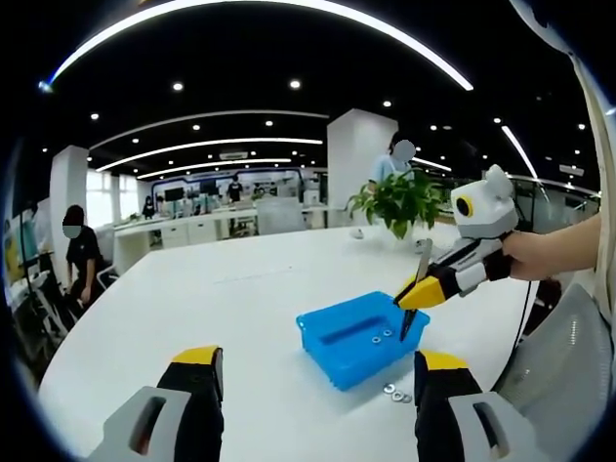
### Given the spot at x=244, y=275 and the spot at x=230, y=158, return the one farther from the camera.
spot at x=230, y=158

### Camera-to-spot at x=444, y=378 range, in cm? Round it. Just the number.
6

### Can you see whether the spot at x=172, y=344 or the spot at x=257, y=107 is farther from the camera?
spot at x=257, y=107

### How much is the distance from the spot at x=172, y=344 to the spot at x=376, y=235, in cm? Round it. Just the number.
103

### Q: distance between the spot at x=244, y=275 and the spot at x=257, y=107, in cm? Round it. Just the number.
370

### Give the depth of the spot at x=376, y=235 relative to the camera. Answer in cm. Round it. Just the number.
108

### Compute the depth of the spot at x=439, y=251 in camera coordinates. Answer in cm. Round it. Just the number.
74

